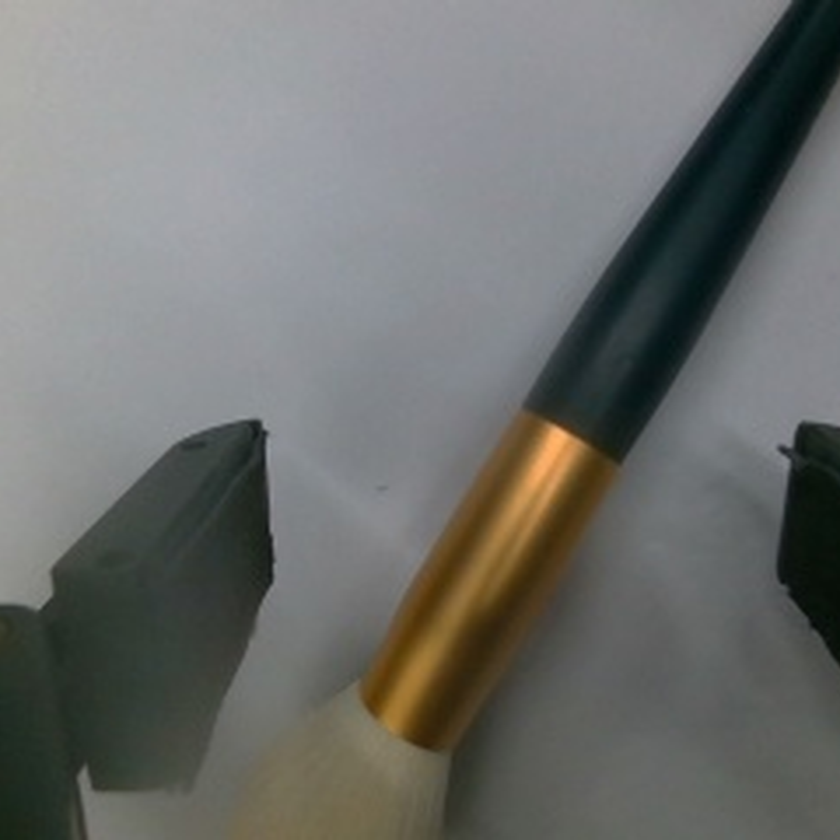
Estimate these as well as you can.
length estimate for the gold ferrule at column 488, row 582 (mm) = 48
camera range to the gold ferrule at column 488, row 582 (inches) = 4.2
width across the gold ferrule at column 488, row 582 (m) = 0.017
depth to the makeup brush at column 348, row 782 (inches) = 4.0
